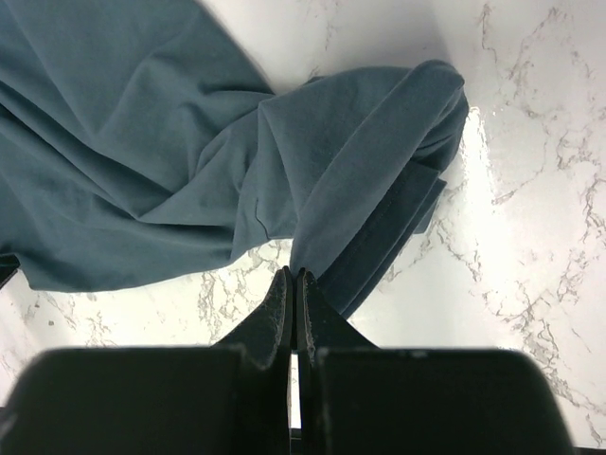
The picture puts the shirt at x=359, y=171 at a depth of 161 millimeters.
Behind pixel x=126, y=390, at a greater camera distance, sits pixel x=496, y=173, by 190 millimeters.
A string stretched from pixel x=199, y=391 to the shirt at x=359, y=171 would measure 139 millimeters.
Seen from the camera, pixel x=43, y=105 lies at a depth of 288 millimeters.
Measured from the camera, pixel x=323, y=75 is 232 millimeters away.
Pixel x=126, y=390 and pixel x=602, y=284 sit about 280 millimeters from each other.
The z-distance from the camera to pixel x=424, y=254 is 254 millimeters.
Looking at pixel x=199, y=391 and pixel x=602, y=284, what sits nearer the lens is pixel x=199, y=391.
